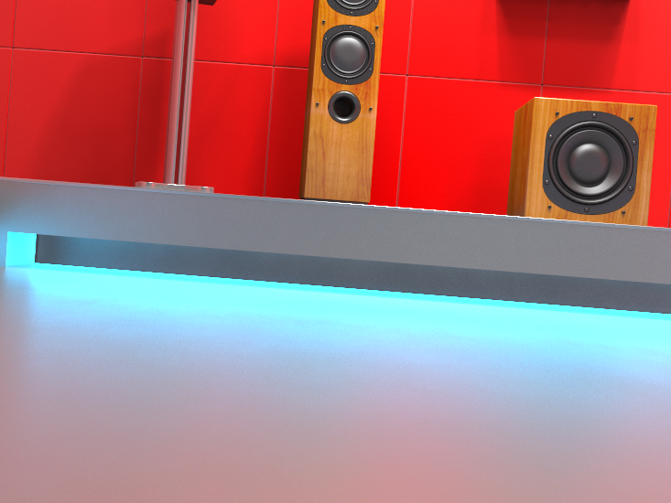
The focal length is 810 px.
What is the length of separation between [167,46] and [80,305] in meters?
1.64

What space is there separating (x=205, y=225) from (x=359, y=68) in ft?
2.24

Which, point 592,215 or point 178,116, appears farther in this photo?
point 178,116

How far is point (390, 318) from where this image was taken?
1819 millimetres

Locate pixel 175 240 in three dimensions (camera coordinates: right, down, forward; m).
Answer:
(-0.45, -0.03, 2.27)

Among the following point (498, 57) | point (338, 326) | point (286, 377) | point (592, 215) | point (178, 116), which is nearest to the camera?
point (286, 377)

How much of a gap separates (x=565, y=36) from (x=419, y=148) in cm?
67

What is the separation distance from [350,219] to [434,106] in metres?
0.93

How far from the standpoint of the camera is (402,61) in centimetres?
299

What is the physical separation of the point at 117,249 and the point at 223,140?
735 millimetres

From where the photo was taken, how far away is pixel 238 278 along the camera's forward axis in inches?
97.2

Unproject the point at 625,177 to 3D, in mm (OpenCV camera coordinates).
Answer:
(851, -216, 2365)

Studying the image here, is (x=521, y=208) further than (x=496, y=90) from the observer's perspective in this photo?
No

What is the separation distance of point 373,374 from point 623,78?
86.1 inches

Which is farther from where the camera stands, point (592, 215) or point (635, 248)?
point (592, 215)

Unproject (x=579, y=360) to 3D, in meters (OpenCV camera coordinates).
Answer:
(0.43, 0.19, 1.44)

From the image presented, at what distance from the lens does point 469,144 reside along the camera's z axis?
2994 millimetres

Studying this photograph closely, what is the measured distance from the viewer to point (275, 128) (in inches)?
119

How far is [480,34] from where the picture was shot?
9.75ft

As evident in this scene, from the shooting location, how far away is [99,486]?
25.9 inches

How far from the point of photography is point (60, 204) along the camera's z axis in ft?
7.50

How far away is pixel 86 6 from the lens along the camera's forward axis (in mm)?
3049

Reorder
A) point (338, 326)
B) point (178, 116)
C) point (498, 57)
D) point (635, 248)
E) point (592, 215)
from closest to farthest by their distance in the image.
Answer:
1. point (338, 326)
2. point (635, 248)
3. point (592, 215)
4. point (178, 116)
5. point (498, 57)
